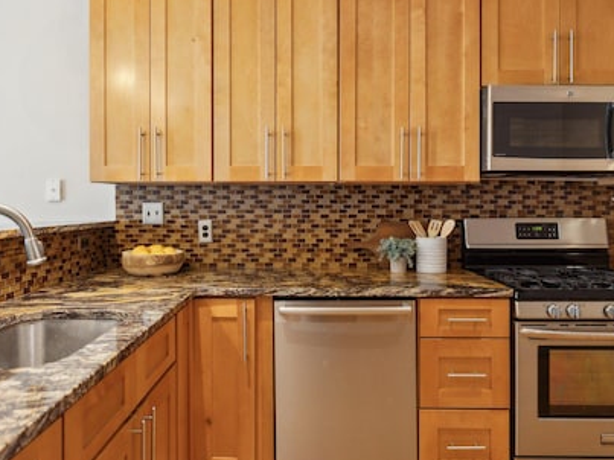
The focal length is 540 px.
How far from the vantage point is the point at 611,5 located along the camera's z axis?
231cm

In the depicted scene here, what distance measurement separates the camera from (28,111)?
2743 mm

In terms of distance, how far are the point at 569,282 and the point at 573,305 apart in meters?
0.16

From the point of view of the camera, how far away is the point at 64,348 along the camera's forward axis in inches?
63.1

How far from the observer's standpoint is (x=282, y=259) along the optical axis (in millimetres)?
2695

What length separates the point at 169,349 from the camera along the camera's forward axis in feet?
5.93

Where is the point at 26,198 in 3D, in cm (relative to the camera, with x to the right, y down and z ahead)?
(-146, -16, 277)

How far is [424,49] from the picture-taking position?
2319 millimetres

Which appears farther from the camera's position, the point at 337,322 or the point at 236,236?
the point at 236,236

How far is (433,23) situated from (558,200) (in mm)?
1089

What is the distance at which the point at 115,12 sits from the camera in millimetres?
2321

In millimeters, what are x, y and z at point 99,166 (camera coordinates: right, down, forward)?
(-921, -282, 2360)

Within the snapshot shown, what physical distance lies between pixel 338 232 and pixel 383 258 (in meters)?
0.25

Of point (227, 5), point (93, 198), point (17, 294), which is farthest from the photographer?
point (93, 198)

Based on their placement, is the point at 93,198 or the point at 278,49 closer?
the point at 278,49

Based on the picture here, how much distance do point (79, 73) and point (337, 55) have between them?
1376 millimetres

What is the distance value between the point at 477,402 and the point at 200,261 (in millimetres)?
1425

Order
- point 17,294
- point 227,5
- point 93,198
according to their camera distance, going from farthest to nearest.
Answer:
point 93,198 > point 227,5 > point 17,294

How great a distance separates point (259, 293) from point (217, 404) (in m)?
0.47

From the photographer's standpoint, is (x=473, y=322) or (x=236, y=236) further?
(x=236, y=236)

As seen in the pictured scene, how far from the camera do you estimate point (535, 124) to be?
2307 mm

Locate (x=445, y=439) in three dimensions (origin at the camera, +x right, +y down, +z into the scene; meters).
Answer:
(0.54, 0.81, 2.14)

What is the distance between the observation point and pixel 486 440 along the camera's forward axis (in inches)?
83.9
